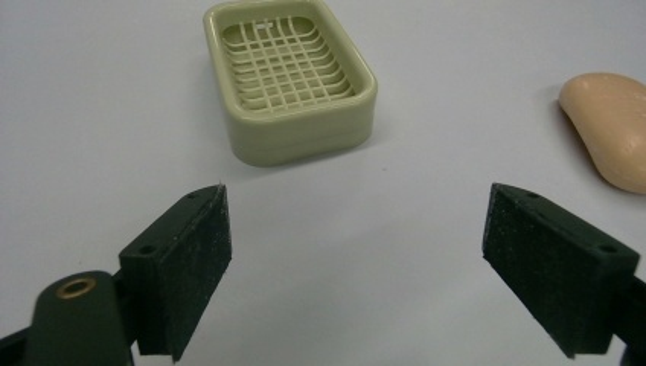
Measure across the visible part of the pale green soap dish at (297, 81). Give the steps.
Physical size: about 8.1 cm
Edges: (222, 90), (361, 59)
Apparent size = sqrt((361 - 222)^2 + (90 - 59)^2) = 142 px
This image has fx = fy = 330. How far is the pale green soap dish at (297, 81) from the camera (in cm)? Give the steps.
Depth = focal length * physical size / apparent size = 330 * 8.1 / 142 = 18.8 cm
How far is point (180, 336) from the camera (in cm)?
7.1
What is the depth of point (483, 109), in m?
0.22
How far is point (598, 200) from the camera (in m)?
0.18
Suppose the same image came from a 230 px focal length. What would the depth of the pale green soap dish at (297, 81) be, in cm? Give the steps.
Depth = focal length * physical size / apparent size = 230 * 8.1 / 142 = 13.1 cm
